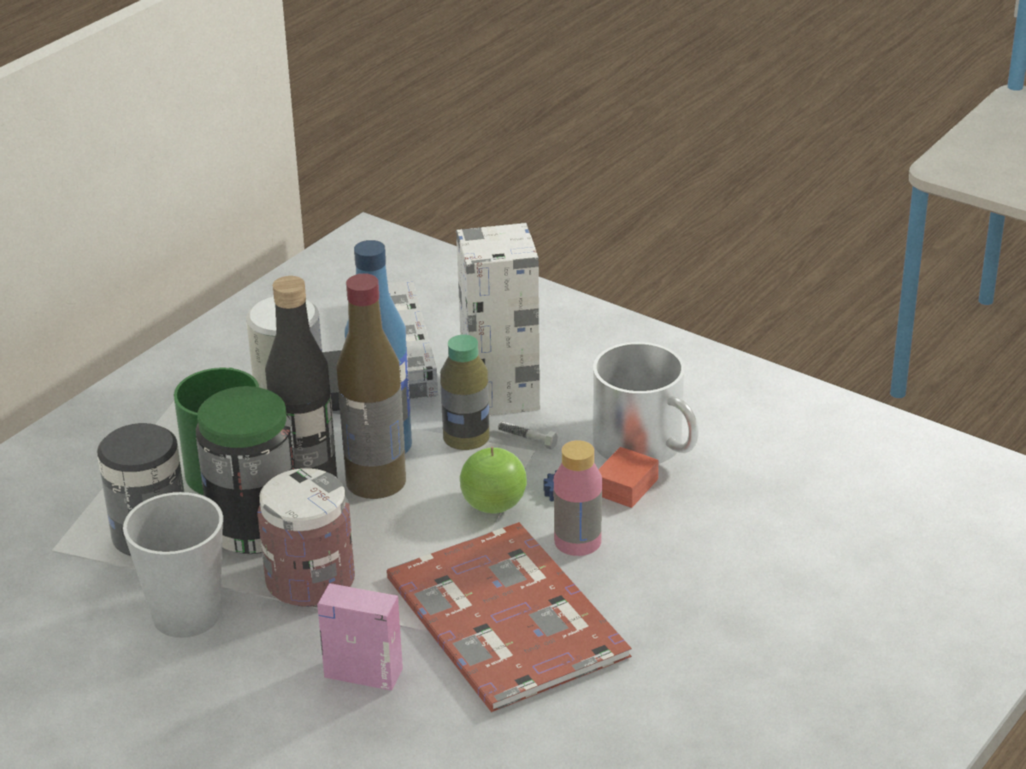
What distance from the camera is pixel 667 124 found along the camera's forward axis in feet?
14.951

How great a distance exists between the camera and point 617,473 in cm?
196.0

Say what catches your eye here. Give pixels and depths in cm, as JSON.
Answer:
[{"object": "cup", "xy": [180, 574], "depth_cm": 175.9}, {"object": "jar", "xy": [242, 457], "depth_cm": 183.3}]

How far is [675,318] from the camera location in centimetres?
389.1

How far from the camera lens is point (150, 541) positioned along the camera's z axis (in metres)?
1.816

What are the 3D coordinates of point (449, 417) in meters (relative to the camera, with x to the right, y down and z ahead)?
(-0.064, 0.033, 2.018)

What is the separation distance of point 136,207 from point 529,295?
1.739 ft

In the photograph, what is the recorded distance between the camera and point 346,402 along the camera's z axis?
191.6 cm

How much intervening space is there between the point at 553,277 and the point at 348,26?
51.16 inches

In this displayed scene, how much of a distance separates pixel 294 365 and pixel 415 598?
248mm

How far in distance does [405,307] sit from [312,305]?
0.530ft

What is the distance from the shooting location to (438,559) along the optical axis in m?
1.878

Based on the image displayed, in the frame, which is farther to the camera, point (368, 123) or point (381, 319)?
point (368, 123)

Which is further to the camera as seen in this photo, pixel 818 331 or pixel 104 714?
pixel 818 331

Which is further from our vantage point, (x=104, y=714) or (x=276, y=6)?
(x=276, y=6)

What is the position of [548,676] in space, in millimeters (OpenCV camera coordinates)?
(31, 253, 1745)

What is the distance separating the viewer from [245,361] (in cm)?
217.7

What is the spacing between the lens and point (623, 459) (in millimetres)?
1979
